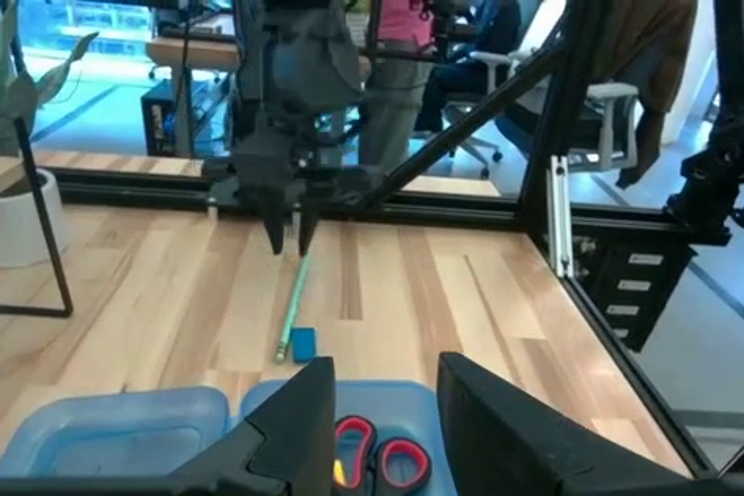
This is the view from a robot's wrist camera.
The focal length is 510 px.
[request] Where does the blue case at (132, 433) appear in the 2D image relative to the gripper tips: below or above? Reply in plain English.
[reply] In the 2D image, the blue case at (132, 433) is below the gripper tips.
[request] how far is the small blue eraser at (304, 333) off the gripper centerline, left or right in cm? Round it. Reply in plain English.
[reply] I need to move sideways to line up with the small blue eraser at (304, 333), and the move is 4 cm to the left.
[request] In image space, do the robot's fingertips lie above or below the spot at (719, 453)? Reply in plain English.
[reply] In the photo, the robot's fingertips are above the spot at (719, 453).
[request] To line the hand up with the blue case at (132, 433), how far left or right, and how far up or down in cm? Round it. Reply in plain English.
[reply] The sideways and vertical offset from the gripper's axis to the blue case at (132, 433) is 15 cm to the left and 16 cm down.
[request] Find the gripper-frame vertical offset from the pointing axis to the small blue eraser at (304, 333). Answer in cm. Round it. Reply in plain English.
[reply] The gripper's vertical error to the small blue eraser at (304, 333), expressed in its own frame, is 14 cm down.
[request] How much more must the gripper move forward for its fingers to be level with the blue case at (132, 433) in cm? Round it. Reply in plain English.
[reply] Looking down the gripper's axis, the fingertips are behind the blue case at (132, 433) by 20 cm.
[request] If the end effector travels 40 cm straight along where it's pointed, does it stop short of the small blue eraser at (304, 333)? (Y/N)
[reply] N
